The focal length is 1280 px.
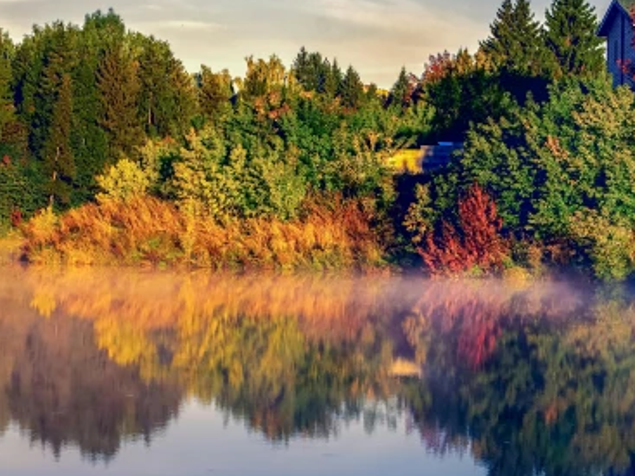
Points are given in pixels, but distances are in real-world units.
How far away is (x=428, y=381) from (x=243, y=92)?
87.3 ft

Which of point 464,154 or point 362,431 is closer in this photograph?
point 362,431

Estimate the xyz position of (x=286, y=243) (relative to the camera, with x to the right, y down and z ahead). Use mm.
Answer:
(-801, 132, 32859)

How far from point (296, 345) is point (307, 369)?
2.13m

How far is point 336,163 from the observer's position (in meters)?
34.1

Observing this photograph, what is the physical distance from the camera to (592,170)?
2946 centimetres

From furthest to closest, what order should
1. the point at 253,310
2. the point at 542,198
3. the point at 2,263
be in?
1. the point at 2,263
2. the point at 542,198
3. the point at 253,310

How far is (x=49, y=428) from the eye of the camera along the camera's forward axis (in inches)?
524

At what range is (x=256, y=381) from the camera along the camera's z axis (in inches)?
653

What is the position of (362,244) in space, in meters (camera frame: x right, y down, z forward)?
(1.13, 0.17, 32.57)

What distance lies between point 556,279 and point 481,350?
33.9ft

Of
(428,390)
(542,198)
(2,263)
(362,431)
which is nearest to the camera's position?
(362,431)

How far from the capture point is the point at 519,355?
61.6 ft

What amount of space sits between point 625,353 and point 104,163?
32.7 meters

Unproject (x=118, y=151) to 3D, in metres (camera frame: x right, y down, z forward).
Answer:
(-7.64, -3.32, 48.90)

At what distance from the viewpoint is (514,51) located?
6785 centimetres

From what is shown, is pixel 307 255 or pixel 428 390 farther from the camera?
pixel 307 255

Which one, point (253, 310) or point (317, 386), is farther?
point (253, 310)

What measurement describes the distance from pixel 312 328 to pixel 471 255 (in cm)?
929

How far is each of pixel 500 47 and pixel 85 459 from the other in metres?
59.5

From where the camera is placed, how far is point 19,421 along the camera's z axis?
44.7 ft

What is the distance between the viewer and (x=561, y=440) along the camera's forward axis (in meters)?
13.4

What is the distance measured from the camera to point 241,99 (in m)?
37.6
